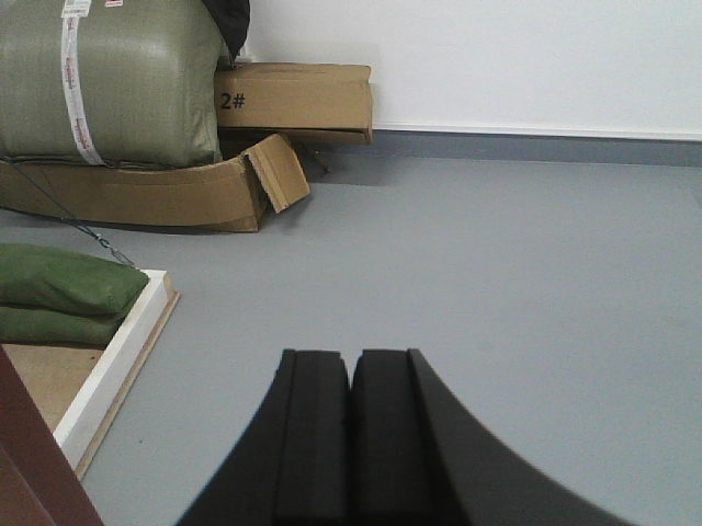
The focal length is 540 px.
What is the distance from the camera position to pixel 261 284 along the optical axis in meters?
1.544

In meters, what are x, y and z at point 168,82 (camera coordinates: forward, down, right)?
(1.500, -0.447, -0.499)

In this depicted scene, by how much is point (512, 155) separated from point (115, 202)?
1.425 m

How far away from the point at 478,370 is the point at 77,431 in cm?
86.6

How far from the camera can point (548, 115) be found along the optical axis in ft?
6.550

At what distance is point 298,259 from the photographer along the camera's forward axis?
5.361ft

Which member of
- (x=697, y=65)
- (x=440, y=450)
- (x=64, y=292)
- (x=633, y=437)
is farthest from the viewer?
(x=697, y=65)

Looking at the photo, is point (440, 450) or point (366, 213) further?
point (366, 213)

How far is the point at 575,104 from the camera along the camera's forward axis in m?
1.959

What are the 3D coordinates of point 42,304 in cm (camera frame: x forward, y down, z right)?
(128.4, 13.9, -72.2)

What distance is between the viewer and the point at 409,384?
4.70 inches

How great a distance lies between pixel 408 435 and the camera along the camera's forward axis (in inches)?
4.13

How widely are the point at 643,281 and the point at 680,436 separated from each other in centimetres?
51.5

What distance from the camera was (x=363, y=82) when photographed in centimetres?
174.1

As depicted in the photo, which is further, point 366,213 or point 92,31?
point 366,213

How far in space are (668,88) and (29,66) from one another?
2013 mm

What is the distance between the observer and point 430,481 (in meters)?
0.092

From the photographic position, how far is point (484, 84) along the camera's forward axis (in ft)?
6.414

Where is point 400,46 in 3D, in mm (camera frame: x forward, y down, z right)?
(1908, -697, 178)

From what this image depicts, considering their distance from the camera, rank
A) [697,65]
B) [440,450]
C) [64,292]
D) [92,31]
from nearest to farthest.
[440,450], [64,292], [92,31], [697,65]

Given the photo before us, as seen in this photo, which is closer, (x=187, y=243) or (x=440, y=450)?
(x=440, y=450)

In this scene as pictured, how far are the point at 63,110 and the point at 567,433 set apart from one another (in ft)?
4.926

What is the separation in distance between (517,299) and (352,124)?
0.745 metres
